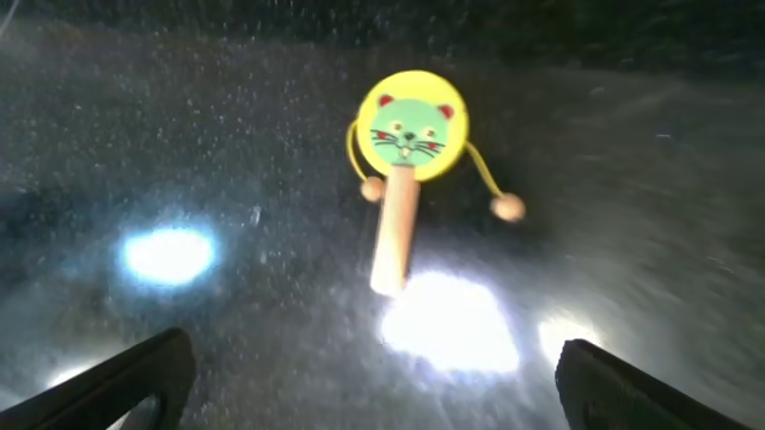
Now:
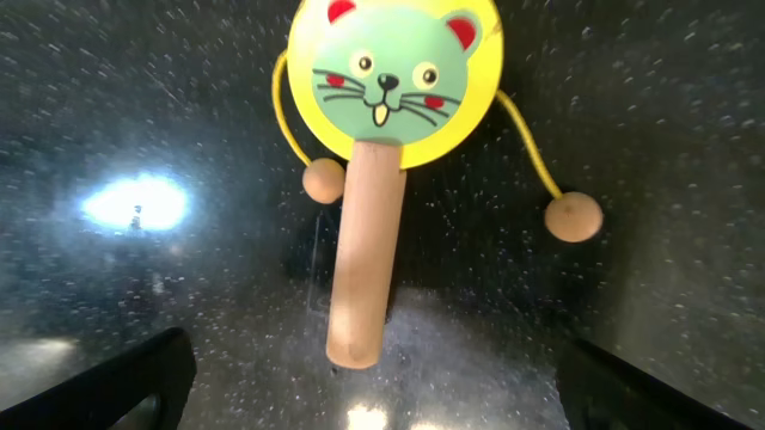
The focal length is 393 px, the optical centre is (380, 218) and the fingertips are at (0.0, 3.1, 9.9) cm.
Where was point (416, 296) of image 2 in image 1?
[424, 258]
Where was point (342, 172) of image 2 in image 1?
[383, 183]
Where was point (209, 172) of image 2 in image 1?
[304, 186]
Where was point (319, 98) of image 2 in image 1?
[373, 144]
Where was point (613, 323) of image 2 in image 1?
[542, 269]
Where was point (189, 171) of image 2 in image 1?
[292, 185]
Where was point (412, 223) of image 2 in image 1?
[422, 214]
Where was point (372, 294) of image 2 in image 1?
[398, 244]
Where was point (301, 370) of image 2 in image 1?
[351, 311]
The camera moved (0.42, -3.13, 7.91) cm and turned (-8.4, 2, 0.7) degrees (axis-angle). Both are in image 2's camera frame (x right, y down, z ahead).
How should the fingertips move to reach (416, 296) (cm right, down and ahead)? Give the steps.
Same point in image 1: (424, 258)
Lens distortion: small
Corrected for the turn = (424, 258) rotated by (8.4, -2, -0.7) degrees = (410, 200)
Disparity in y = 200 - 296 = -96 px
Pixels from centre = 200 - 218 = -18 px
Depth = (focal length * move down - pixels from centre * move ahead) / disparity = (393 * (-3.13) - (-18) * 7.91) / (-96) = (-1230.09 - (-142.38)) / (-96) = -1087.71 / (-96) = 11.3 cm
Right of the camera = (x - centre x) * depth / focal length = (416 - 380) * 11.3 / 393 = 1.0 cm
Down from the camera = (y - centre y) * depth / focal length = (296 - 218) * 11.3 / 393 = 2.2 cm
From the fingertips = (right, down, depth) - fingertips = (1.0, 2.2, 11.3) - (0.0, 3.1, 9.9) = (1.0, -0.9, 1.4) cm
Between the fingers? no
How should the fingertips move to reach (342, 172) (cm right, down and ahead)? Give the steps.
Same point in image 1: (383, 183)
Lens distortion: small
Corrected for the turn = (383, 183) rotated by (8.4, -2, -0.7) degrees = (368, 124)
Disparity in y = 124 - 172 = -48 px
Pixels from centre = 124 - 218 = -94 px
Depth = (focal length * move down - pixels from centre * move ahead) / disparity = (393 * (-3.13) - (-94) * 7.91) / (-48) = (-1230.09 - (-743.54)) / (-48) = -486.55 / (-48) = 10.1 cm
Right of the camera = (x - centre x) * depth / focal length = (342 - 380) * 10.1 / 393 = -1.0 cm
Down from the camera = (y - centre y) * depth / focal length = (172 - 218) * 10.1 / 393 = -1.2 cm
From the fingertips = (right, down, depth) - fingertips = (-1.0, -1.2, 10.1) - (0.0, 3.1, 9.9) = (-1.0, -4.3, 0.2) cm
Between the fingers? no
